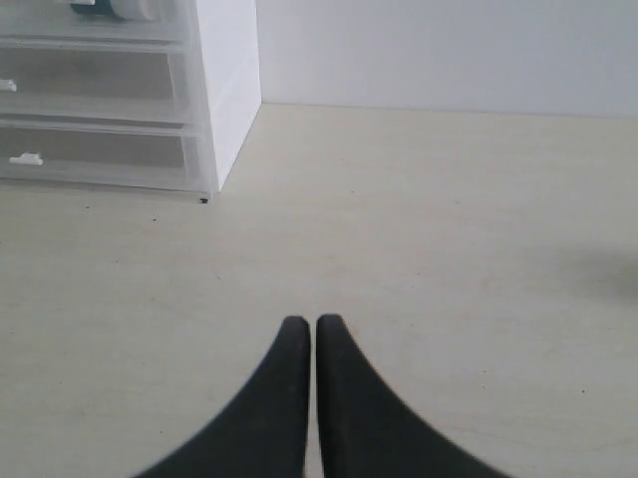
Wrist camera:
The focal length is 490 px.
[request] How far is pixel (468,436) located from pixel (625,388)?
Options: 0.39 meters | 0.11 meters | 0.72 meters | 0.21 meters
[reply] 0.11 meters
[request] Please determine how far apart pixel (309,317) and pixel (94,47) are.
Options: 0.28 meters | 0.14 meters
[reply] 0.28 meters
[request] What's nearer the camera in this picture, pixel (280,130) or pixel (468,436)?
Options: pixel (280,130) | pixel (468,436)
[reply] pixel (468,436)
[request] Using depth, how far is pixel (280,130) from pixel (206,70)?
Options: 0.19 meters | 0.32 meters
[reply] 0.19 meters
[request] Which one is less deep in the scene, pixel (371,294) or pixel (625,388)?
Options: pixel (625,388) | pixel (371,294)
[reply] pixel (625,388)
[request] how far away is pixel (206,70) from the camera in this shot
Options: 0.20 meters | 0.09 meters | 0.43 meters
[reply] 0.43 meters
